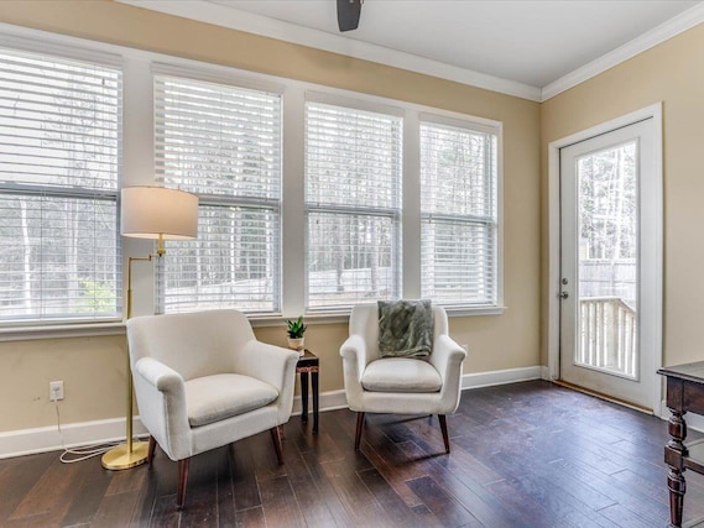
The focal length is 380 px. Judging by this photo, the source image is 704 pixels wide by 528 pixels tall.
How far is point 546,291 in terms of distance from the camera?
3.72 metres

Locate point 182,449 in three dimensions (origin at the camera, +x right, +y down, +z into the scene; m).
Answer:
(-0.77, 0.85, 1.75)

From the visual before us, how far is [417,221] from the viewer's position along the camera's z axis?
128 inches

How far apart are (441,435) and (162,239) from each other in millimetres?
2111

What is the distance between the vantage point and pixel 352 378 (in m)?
2.31

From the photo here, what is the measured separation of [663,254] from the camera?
2777mm

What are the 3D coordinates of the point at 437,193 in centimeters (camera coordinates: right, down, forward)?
(76, -63, 337)

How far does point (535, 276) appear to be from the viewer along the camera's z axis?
12.4ft

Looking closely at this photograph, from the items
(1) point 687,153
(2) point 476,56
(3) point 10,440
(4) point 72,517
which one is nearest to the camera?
(4) point 72,517

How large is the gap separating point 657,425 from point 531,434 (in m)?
0.94

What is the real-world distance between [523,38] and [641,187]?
1.48 metres

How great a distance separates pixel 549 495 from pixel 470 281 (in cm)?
195

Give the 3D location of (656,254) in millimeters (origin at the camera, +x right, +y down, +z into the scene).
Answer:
(2277, -74, 2820)

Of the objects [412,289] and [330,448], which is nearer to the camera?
[330,448]

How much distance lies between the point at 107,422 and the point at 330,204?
209cm

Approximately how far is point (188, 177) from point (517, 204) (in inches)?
115

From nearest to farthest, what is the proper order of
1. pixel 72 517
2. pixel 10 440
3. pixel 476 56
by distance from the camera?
pixel 72 517 < pixel 10 440 < pixel 476 56

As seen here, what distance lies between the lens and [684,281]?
2655 mm

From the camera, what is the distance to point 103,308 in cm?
243

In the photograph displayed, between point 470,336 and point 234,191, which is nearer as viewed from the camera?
point 234,191

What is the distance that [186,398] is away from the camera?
1.83 meters

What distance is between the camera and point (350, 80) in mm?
3038

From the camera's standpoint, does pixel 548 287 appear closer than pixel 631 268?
No
